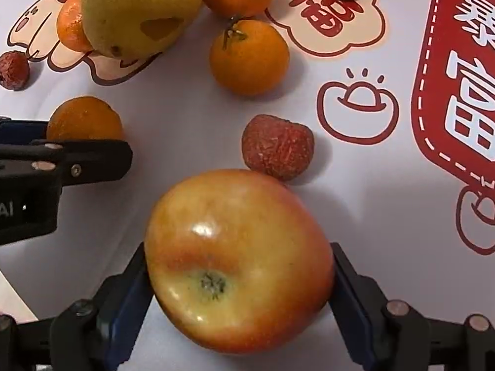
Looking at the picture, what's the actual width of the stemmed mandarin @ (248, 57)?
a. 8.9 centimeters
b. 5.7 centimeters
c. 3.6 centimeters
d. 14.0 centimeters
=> c
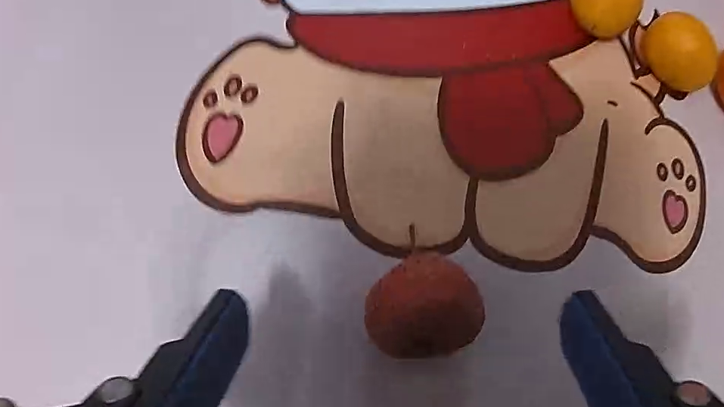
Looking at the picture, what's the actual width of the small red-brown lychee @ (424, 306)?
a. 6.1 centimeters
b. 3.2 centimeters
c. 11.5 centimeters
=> b
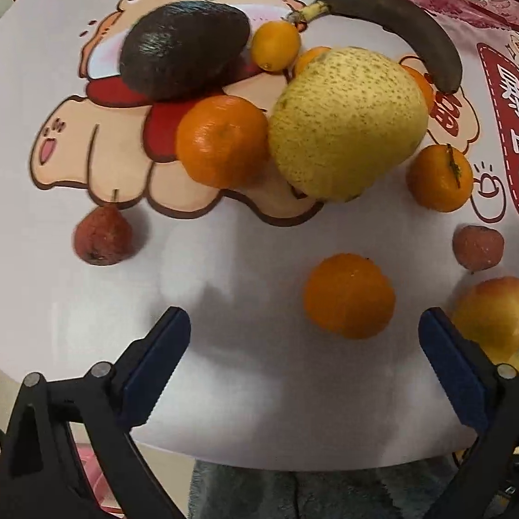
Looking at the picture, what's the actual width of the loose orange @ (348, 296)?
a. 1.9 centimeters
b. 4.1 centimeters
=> b
